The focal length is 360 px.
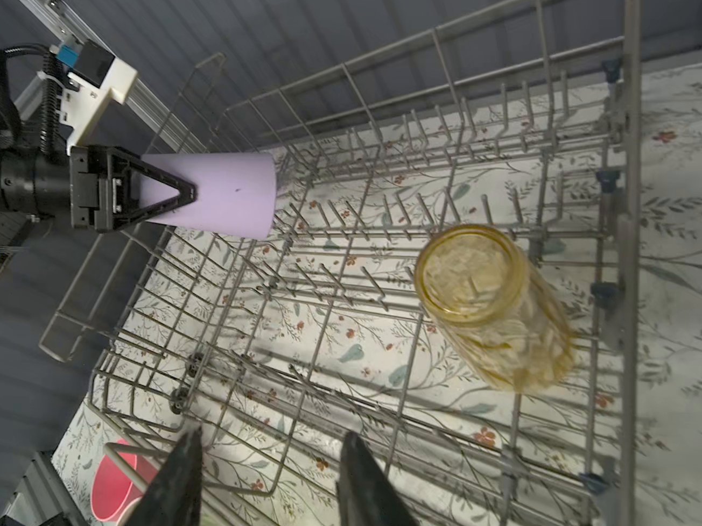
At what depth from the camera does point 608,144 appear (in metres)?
0.417

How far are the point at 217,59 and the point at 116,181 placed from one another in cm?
46.7

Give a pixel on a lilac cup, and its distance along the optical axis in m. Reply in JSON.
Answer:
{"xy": [225, 192], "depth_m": 0.329}

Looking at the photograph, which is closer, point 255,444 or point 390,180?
point 255,444

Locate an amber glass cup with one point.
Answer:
[493, 305]

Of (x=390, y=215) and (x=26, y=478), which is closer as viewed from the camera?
(x=390, y=215)

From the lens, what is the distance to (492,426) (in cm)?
35.2

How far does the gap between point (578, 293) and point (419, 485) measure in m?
0.214

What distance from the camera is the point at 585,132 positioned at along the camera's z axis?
1.474 ft

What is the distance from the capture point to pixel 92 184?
0.832 ft

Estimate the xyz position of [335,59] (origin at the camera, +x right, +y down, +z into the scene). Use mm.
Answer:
(-28, -302, 570)

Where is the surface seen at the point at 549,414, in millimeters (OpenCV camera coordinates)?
(154, 114, 341)

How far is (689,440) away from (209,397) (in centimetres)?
46.5

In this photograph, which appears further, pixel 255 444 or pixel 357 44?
pixel 357 44

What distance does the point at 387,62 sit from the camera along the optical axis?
555 mm

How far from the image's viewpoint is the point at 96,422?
1.976 ft

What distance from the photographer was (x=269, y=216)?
1.142 ft

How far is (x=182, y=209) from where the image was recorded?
322 mm

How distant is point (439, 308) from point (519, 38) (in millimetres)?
406
